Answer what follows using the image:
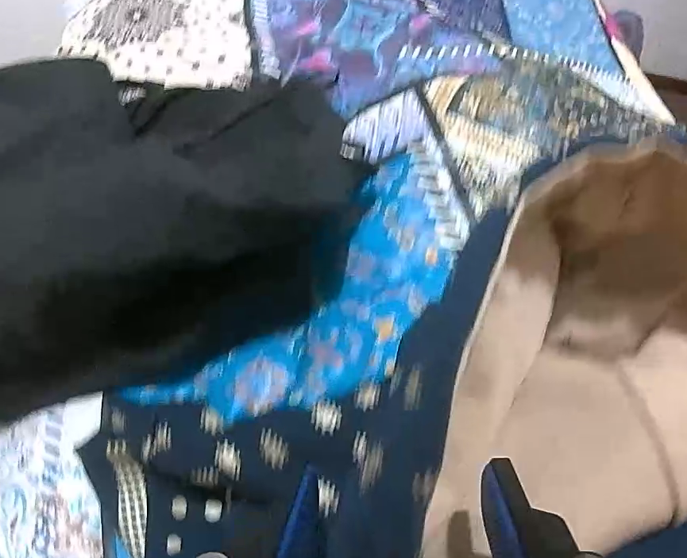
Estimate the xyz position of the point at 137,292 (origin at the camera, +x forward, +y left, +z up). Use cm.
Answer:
(20.9, 9.4, -0.4)

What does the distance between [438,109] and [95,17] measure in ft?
1.165

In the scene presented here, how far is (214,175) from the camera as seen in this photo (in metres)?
0.212

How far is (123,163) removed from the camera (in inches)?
8.70

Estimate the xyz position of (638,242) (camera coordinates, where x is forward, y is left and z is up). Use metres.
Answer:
(0.146, -0.100, 0.016)

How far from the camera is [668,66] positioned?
1639mm

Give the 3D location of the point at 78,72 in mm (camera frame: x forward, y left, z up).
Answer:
(320, 211, 169)

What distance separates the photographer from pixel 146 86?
36.6 cm

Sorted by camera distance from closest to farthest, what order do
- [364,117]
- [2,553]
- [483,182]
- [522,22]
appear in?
[2,553] < [483,182] < [364,117] < [522,22]

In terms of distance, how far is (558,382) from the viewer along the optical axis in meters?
0.153

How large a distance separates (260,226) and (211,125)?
17.5cm

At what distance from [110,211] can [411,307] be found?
15.2cm

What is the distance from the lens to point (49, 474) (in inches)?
8.31

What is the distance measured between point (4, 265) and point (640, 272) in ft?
0.884

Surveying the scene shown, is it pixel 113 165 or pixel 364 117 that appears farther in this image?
pixel 364 117

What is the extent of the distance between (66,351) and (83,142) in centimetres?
13.3

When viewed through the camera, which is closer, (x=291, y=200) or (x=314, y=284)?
(x=291, y=200)

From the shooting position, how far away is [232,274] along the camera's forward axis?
0.781ft

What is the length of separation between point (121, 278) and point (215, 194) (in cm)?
5.5

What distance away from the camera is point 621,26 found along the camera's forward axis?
3.849ft

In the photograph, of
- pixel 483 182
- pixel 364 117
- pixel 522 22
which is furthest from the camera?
pixel 522 22

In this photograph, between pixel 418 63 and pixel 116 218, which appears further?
pixel 418 63

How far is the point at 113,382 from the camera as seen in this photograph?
9.53 inches
